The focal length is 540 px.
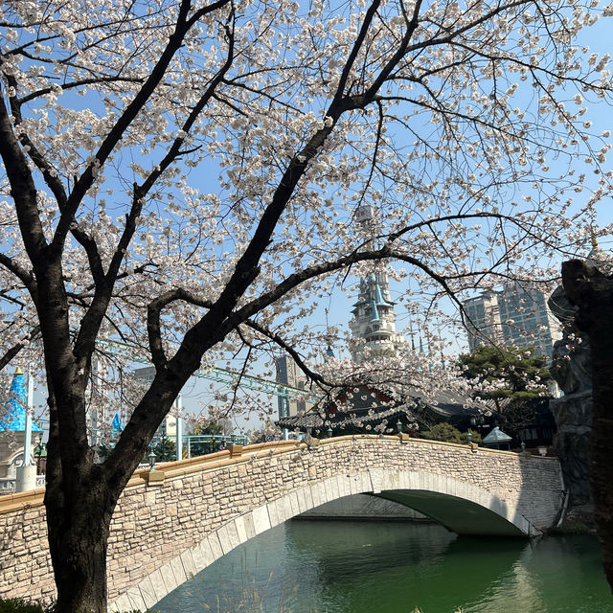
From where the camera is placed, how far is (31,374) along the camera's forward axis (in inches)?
435

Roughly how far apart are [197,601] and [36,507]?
19.9 ft

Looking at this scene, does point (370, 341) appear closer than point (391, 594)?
No

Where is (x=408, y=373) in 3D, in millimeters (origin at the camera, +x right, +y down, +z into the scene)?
(1531, 999, 8117)

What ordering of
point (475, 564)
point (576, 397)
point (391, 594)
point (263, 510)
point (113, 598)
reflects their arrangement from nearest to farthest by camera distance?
point (113, 598), point (263, 510), point (391, 594), point (475, 564), point (576, 397)

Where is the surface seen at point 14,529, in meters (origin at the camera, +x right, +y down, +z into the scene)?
(-3.75, 2.86, 6.96)

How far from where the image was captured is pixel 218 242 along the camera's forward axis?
841 cm

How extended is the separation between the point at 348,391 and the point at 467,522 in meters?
15.8

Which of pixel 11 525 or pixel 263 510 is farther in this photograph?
pixel 263 510

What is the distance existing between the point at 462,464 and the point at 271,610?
8159 millimetres

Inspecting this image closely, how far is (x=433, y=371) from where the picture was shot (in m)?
11.8

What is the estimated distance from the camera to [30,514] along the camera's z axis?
23.5 ft

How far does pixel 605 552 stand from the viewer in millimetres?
2727

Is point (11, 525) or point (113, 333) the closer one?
point (11, 525)

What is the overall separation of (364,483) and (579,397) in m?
11.9

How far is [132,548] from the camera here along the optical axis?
8.31m

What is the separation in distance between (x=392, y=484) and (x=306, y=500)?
11.1 feet

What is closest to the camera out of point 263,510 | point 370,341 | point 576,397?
point 263,510

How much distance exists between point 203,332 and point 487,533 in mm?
19747

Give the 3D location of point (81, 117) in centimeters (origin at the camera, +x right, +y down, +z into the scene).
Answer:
(-237, -200, 571)

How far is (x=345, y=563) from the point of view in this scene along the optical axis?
16.3 meters

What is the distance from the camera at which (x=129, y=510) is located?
27.4ft

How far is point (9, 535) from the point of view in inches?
271
